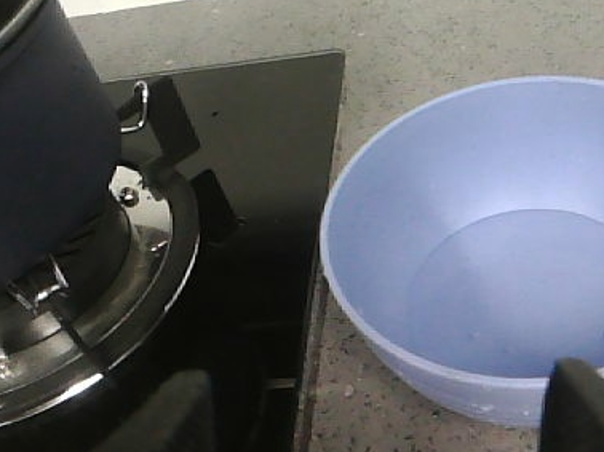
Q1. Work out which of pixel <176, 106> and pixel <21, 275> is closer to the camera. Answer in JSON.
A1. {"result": "pixel <21, 275>"}

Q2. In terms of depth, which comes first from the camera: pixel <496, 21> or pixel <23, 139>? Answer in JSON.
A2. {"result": "pixel <23, 139>"}

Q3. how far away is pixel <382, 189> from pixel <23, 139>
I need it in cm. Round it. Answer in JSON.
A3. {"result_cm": 13}

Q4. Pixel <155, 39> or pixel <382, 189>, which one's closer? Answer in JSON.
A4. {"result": "pixel <382, 189>"}

